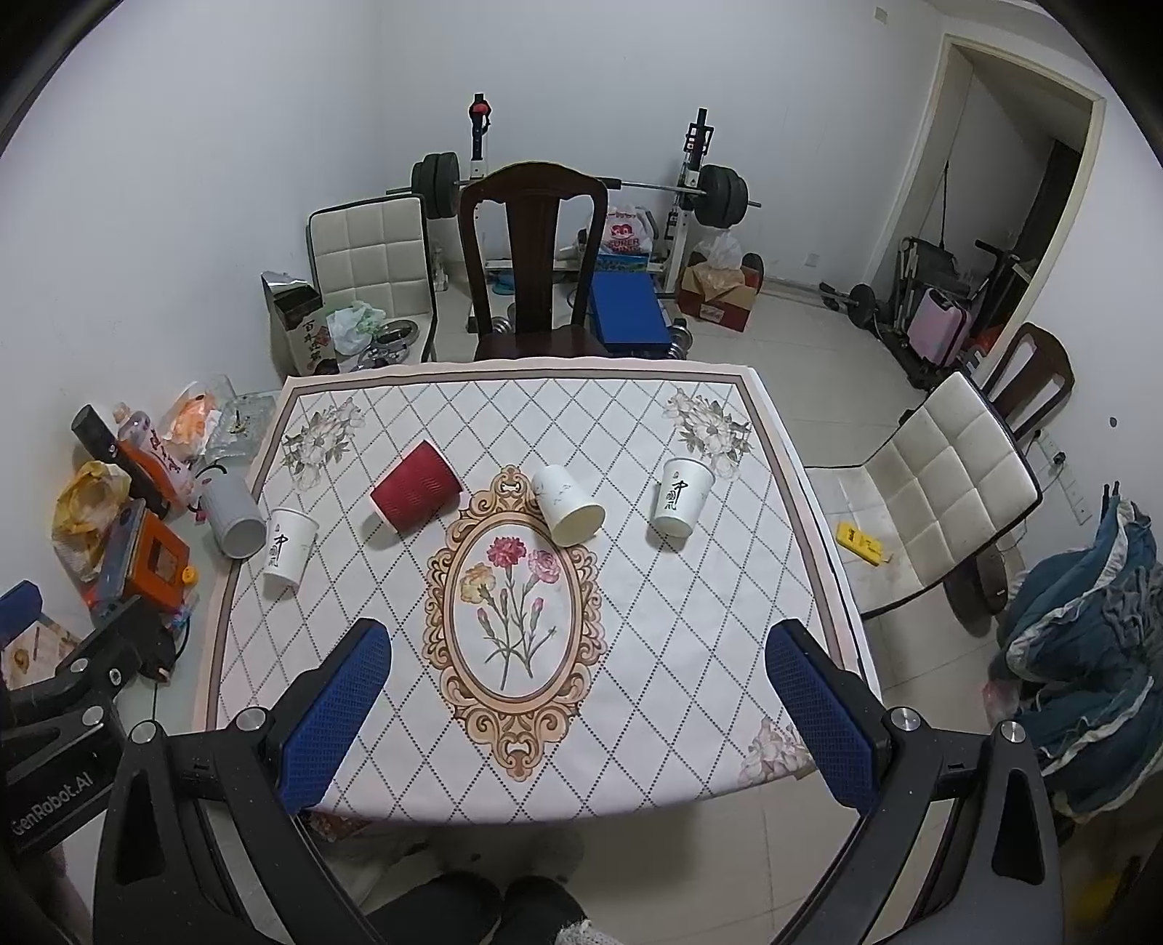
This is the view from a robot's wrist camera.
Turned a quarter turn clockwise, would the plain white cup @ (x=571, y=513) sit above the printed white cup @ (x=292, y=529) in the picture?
no
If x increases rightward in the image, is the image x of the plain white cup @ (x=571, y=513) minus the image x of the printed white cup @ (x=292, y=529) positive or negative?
positive
